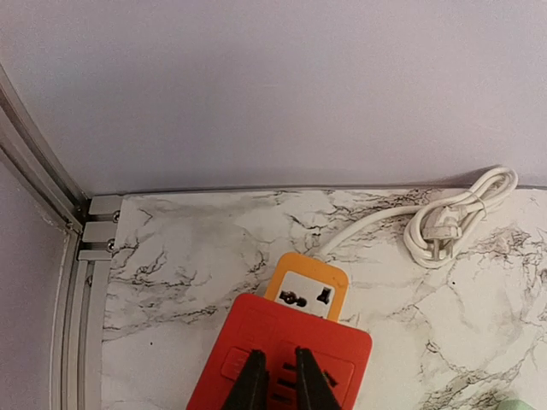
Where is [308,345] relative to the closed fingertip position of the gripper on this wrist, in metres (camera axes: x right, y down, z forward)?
(0.010, -0.001, 0.010)

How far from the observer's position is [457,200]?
236mm

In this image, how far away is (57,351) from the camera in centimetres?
19.1

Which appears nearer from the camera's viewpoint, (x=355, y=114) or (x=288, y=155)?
(x=355, y=114)

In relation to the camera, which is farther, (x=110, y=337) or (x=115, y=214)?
(x=115, y=214)

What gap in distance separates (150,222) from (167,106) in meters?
0.097

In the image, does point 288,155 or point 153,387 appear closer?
point 153,387

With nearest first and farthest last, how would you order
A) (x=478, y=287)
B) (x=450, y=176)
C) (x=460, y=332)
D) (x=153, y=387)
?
(x=153, y=387)
(x=460, y=332)
(x=478, y=287)
(x=450, y=176)

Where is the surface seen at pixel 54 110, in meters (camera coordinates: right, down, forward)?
(-0.169, -0.076, 0.164)

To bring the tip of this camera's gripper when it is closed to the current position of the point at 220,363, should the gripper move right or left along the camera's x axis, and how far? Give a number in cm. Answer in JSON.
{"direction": "left", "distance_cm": 2.3}

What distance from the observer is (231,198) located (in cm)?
24.4

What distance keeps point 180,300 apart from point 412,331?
0.582ft

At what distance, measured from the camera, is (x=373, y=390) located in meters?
0.171

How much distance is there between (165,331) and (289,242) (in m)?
0.117

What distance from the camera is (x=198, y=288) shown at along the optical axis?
0.202 metres

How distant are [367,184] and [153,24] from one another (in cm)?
22.5

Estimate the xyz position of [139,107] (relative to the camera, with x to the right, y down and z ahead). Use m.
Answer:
(-0.098, -0.073, 0.179)

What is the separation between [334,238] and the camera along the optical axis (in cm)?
22.4

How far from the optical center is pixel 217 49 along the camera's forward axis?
15.2 cm

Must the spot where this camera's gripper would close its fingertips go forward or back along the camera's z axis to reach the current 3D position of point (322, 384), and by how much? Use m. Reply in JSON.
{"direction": "back", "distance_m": 0.025}

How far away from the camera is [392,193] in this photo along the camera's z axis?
0.261 m

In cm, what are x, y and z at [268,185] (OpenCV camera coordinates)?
(-0.9, -2.3, 26.1)

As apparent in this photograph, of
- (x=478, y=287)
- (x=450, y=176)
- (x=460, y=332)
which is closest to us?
(x=460, y=332)

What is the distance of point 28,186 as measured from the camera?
0.187 meters

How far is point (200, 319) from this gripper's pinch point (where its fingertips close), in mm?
115

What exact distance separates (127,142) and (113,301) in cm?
12.5

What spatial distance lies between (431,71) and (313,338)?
0.190m
